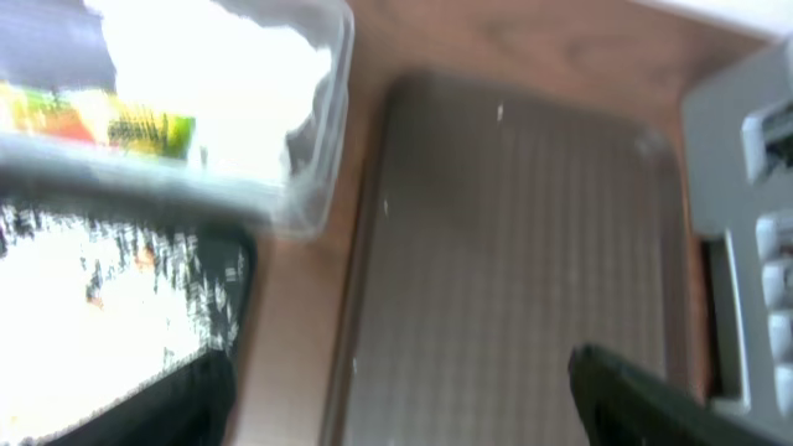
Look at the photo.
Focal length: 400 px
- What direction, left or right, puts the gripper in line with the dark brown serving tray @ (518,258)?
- Right.
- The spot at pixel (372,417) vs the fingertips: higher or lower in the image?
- Lower.
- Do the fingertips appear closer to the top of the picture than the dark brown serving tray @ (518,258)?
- No.
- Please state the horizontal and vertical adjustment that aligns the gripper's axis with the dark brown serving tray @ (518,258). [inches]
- Right 4.0 in, then down 4.2 in.
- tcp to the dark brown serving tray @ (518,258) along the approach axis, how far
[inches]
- 8.9 in.
